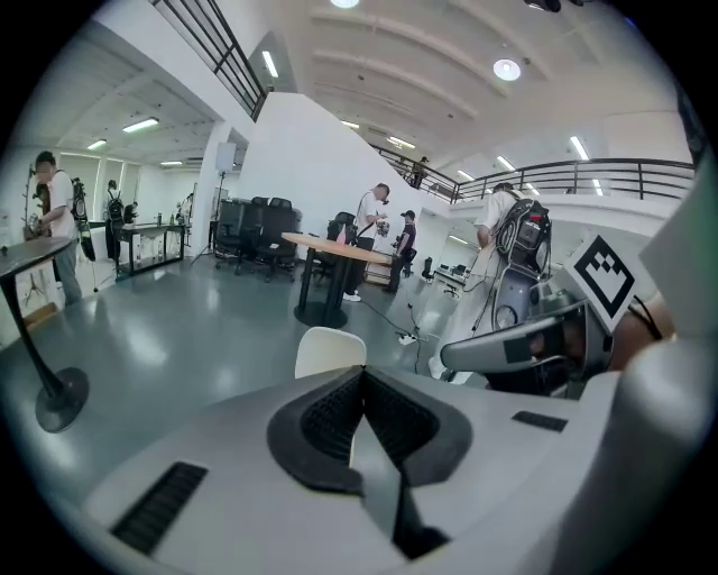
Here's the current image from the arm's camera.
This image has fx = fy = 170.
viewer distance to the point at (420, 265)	19.9 ft
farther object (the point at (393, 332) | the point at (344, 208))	the point at (344, 208)
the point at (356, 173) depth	9.5 ft
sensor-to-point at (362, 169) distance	9.5 ft
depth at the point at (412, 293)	11.5 ft
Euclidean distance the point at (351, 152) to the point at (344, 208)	3.7 ft
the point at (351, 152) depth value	9.0 ft
